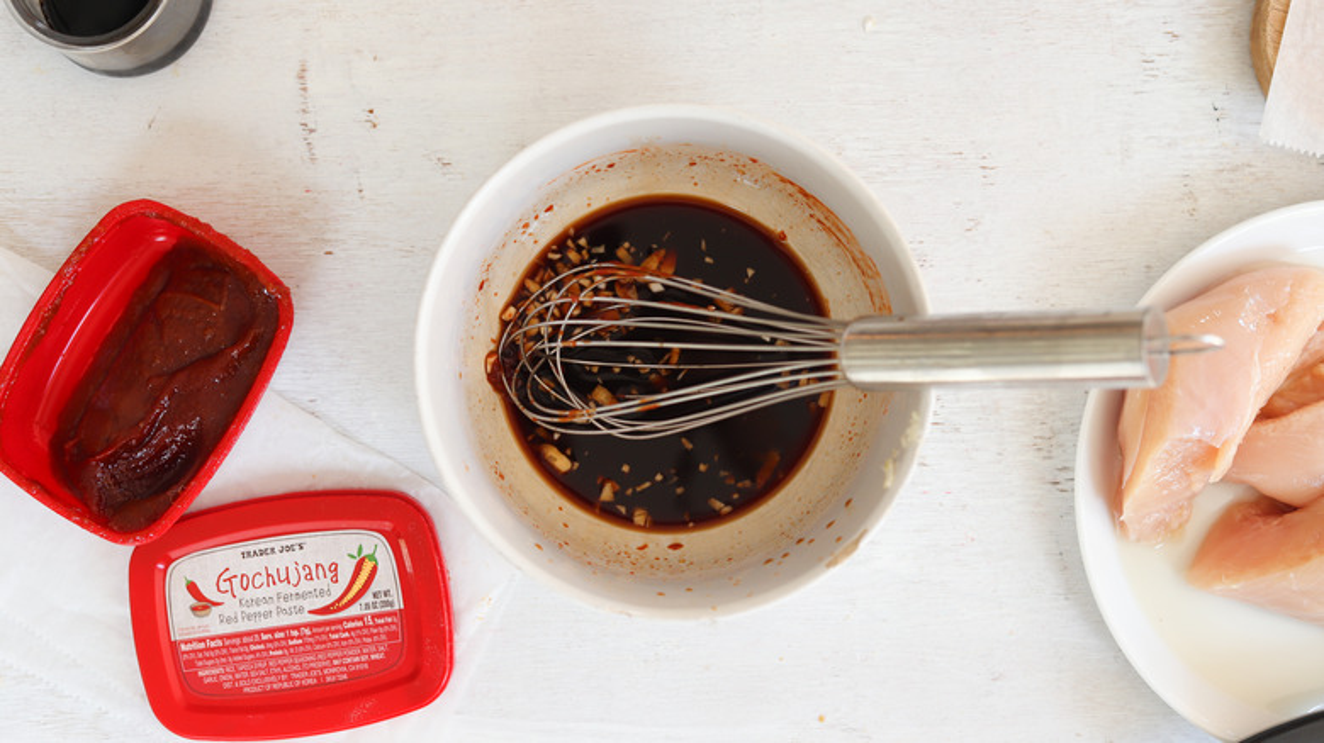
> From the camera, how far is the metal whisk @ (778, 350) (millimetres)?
About 373 millimeters.
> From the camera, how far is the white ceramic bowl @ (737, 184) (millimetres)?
About 397 millimeters.
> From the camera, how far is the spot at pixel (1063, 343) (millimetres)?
About 285 millimeters.
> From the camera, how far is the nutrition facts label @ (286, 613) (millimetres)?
About 422 millimeters.
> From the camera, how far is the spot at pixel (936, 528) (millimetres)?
About 424 millimeters.
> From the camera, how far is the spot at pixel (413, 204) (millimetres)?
About 420 millimeters.
